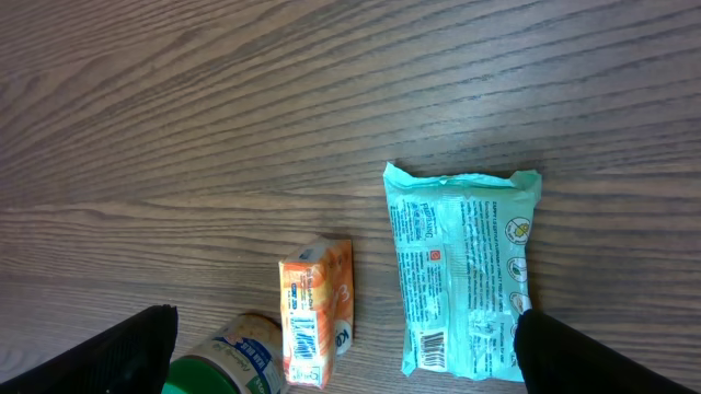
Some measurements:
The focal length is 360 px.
the barcode at (432, 340) left or right of hand ... right
the barcode at (432, 340) depth estimate ... 197 mm
sensor-to-orange packet at (318, 267) distance ... 186 mm
the barcode at (432, 340) vertical offset from gripper line, tool frame ... 84 mm down
the orange packet at (318, 267) offset left or right of the fingertips ... 16 mm to the left
